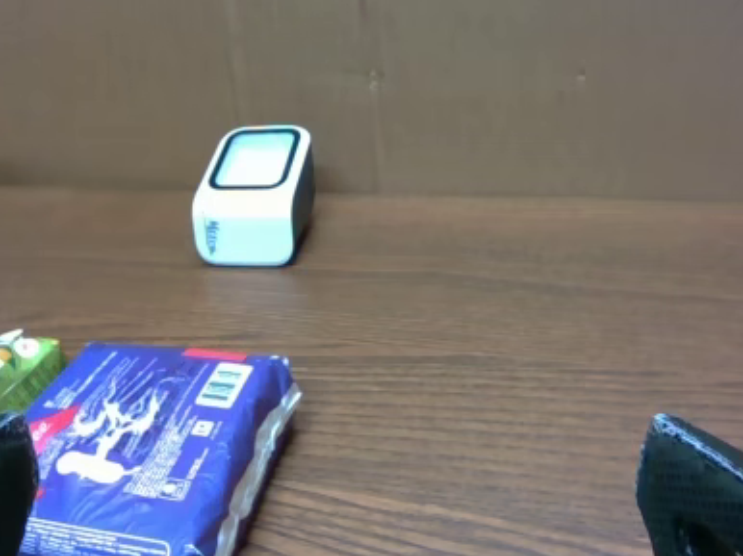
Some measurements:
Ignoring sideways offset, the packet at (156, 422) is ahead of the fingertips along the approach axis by 15 centimeters.
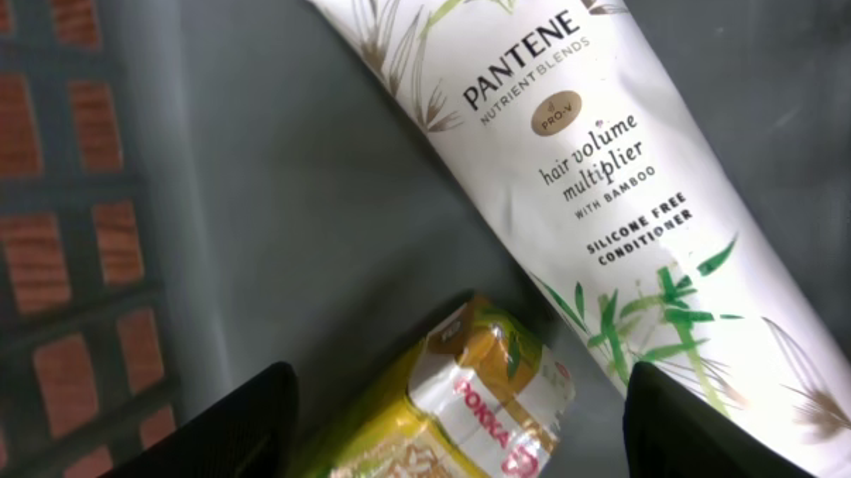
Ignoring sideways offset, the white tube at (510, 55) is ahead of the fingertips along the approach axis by 5 centimeters.
